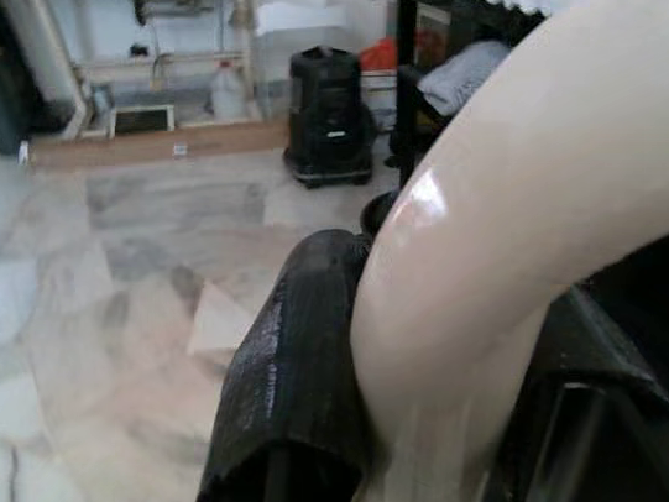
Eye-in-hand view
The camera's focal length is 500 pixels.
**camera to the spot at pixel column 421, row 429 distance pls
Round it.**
about 0.06 m

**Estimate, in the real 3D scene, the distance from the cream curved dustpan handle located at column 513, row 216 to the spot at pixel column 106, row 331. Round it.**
about 1.27 m

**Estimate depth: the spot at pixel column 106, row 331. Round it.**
about 1.19 m

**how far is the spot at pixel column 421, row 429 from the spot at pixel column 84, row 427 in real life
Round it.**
about 1.09 m

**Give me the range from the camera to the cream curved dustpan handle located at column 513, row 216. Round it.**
about 0.07 m

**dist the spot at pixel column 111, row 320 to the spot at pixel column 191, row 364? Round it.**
about 0.27 m

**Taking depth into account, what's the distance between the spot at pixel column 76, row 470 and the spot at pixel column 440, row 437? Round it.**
about 1.04 m

